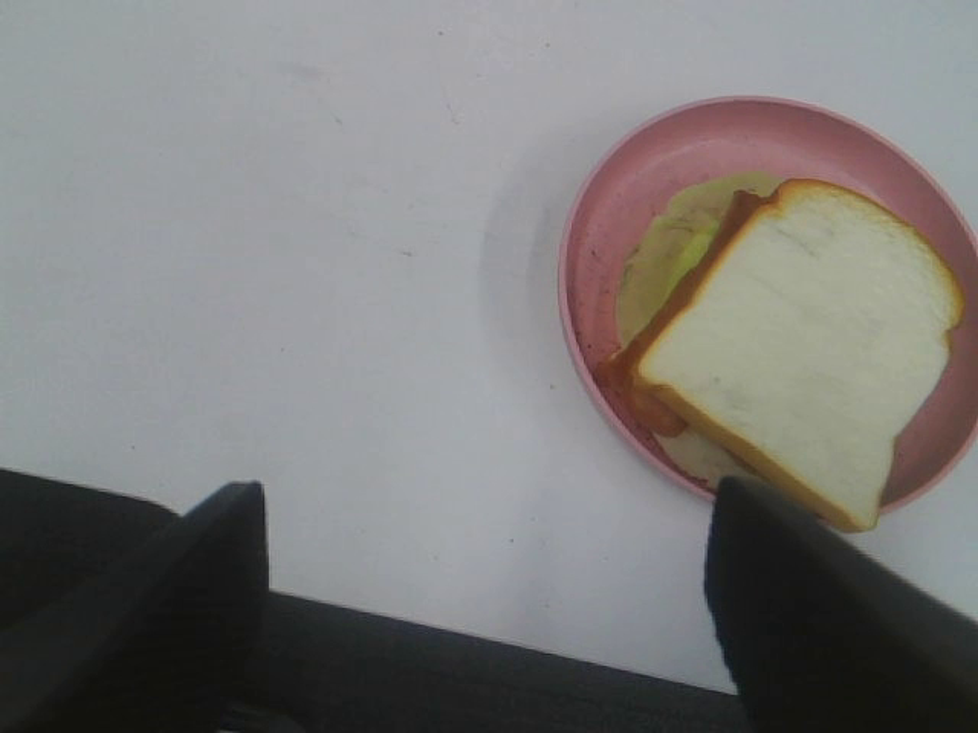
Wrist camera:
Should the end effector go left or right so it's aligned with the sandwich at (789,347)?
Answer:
right
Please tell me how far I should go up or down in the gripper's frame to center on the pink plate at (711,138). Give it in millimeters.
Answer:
up 28 mm
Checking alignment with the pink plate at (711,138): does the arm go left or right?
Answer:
right
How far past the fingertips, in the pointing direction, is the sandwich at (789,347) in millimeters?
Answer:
around 198 mm
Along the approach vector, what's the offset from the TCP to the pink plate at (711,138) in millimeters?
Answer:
around 295 mm
